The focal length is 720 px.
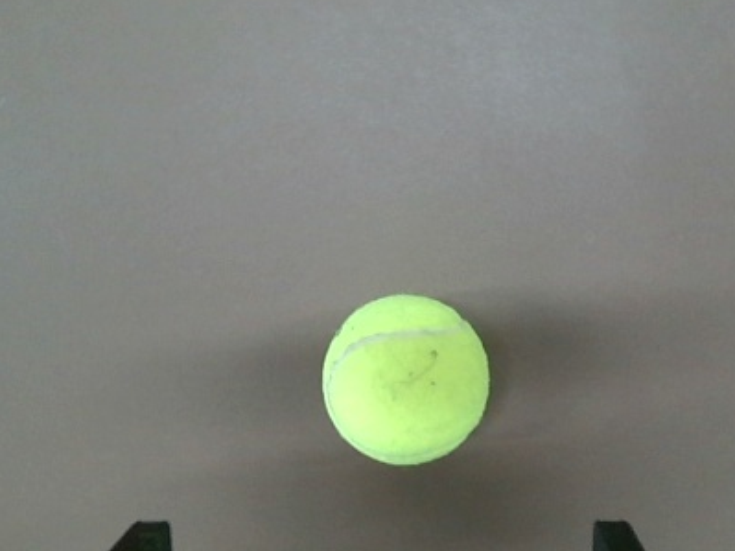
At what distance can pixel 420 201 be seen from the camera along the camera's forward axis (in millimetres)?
299

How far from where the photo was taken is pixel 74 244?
12.52 inches

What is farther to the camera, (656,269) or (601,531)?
(656,269)

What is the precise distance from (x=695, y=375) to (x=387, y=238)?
5.66 inches

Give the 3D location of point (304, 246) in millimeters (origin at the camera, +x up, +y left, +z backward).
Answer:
(13, 26, -307)

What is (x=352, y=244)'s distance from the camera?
304 mm

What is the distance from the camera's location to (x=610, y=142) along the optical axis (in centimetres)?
28.7

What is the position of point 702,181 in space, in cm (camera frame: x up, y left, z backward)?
(3.9, -13.9, -28.4)

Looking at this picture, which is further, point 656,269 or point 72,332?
point 72,332

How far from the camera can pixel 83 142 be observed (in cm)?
31.2

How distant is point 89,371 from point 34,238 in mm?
62

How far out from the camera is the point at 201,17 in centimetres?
30.0

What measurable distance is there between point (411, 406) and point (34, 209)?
18.7 centimetres

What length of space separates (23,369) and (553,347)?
23.2cm

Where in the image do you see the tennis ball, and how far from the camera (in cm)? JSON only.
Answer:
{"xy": [408, 378], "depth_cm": 25.1}

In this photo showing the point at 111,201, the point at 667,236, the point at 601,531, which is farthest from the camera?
the point at 111,201

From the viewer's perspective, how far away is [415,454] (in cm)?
26.3

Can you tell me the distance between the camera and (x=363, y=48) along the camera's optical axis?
29.4 centimetres
